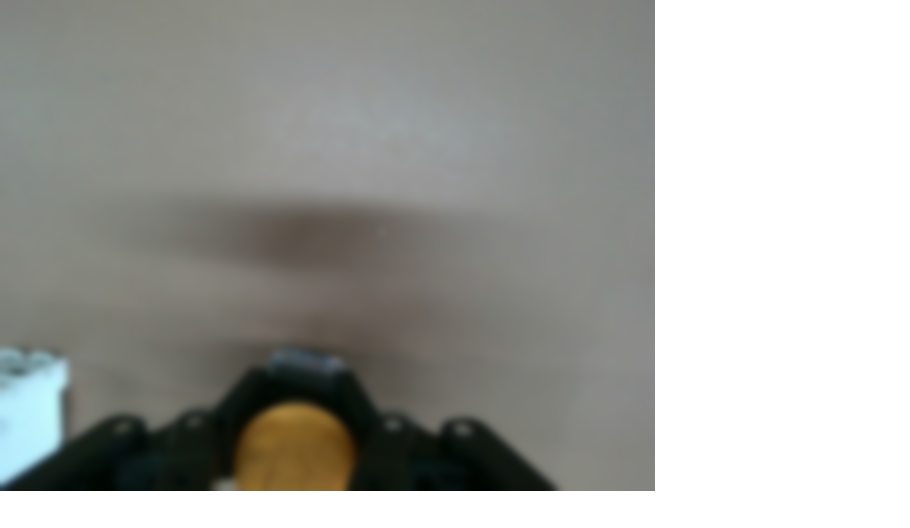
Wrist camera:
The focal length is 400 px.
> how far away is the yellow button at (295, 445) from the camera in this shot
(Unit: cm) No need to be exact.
12 cm.
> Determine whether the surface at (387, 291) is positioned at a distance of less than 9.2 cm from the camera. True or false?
False.
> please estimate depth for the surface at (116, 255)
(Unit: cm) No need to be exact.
20 cm.
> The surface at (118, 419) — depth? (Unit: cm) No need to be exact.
11 cm.
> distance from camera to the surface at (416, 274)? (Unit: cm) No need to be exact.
20 cm.
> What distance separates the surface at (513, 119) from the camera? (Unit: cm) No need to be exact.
18 cm.
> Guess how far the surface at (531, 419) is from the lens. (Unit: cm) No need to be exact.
21 cm.
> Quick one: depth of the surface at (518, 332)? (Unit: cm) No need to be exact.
20 cm.
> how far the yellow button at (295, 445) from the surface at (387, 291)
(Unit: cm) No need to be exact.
10 cm.
